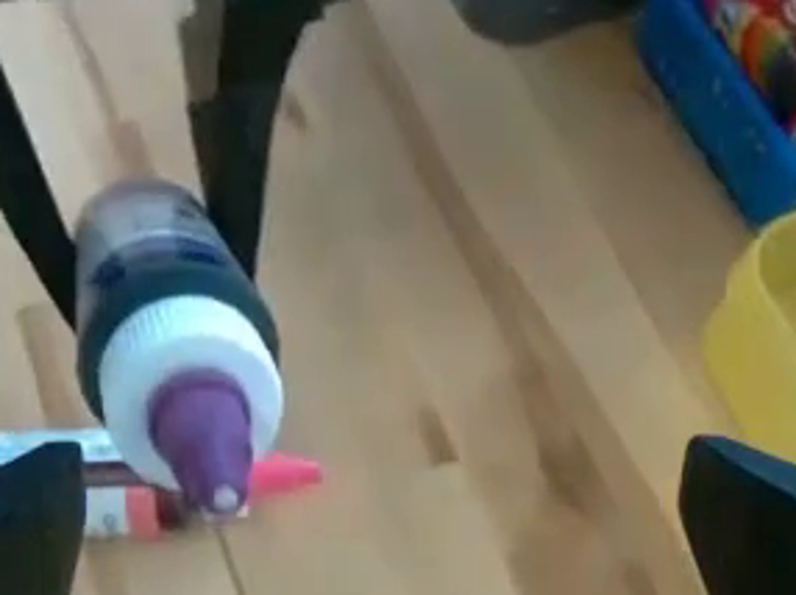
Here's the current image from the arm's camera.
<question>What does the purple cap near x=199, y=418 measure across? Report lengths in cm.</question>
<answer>1.4 centimetres.</answer>
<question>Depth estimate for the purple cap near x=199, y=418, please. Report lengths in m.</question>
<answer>0.130 metres.</answer>
